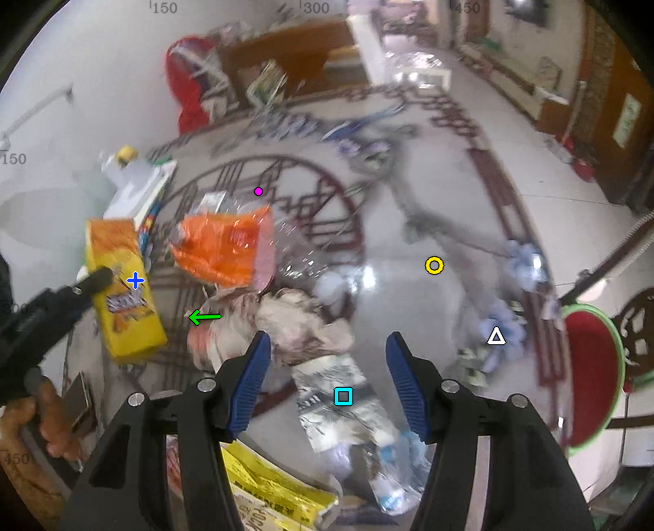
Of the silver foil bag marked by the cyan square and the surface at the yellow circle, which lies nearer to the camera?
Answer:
silver foil bag marked by the cyan square
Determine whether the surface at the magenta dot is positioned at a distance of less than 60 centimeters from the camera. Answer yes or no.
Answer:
yes
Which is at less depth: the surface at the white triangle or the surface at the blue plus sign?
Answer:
surface at the blue plus sign
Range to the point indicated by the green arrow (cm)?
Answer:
27.8
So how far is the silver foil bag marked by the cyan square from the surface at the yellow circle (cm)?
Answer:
16.3
